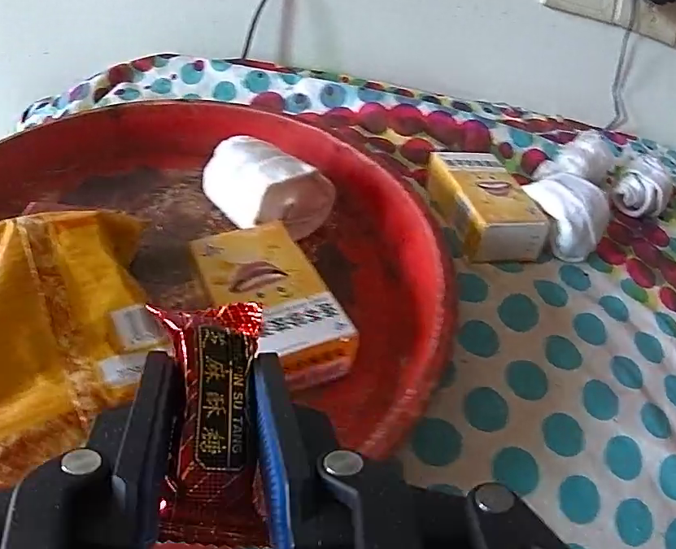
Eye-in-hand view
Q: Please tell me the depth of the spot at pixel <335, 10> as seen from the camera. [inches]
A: 17.7 in
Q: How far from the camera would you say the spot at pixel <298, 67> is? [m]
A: 0.495 m
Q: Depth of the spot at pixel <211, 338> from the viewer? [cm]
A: 11.0 cm
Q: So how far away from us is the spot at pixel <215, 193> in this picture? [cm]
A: 27.9 cm
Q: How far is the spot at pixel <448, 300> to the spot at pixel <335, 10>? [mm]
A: 356 mm
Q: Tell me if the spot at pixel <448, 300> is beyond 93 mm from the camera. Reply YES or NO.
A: YES
